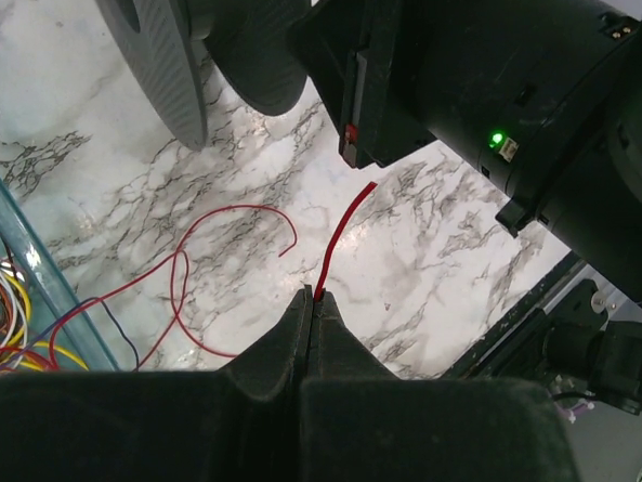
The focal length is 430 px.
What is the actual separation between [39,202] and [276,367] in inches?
12.18

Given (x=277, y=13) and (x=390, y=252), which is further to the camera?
(x=390, y=252)

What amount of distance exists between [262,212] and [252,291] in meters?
0.071

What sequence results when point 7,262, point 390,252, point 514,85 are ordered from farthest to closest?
point 390,252, point 7,262, point 514,85

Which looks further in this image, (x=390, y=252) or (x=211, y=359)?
(x=390, y=252)

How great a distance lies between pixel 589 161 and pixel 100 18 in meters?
0.354

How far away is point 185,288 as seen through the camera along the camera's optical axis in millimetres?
355

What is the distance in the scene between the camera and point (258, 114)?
0.373 metres

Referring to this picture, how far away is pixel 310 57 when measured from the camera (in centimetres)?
19.6

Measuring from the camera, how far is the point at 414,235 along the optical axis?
0.441 m

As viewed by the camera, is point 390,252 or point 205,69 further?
point 390,252

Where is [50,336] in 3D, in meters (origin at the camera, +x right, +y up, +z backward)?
(-0.194, -0.068, -0.307)

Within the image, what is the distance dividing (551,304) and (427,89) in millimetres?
488

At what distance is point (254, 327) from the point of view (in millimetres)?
380

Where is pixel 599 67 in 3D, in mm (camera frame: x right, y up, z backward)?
(67, 42, -99)

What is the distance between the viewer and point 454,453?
0.030 m

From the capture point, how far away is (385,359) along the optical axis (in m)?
0.434

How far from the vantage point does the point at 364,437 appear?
0.031 meters

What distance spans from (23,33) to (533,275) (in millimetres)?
549

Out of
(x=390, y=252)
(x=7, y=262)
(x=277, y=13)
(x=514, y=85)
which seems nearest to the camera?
(x=514, y=85)

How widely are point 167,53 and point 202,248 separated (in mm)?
189

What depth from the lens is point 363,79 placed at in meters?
0.144

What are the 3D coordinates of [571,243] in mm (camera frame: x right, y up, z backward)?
(72, -1, -119)
